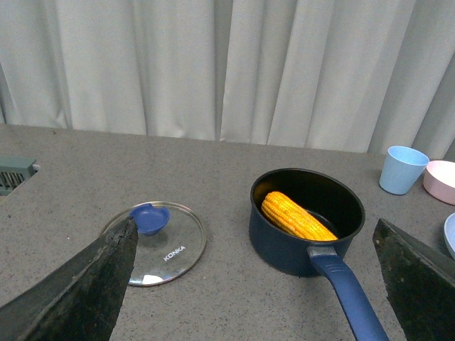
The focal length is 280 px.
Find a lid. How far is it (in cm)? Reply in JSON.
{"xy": [169, 251], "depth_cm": 43.4}
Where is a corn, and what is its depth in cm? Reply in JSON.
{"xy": [289, 217], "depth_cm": 43.7}
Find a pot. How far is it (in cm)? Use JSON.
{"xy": [321, 195], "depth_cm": 49.3}
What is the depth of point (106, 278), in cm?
7.8
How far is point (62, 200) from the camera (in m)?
0.52
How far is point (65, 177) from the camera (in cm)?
58.0
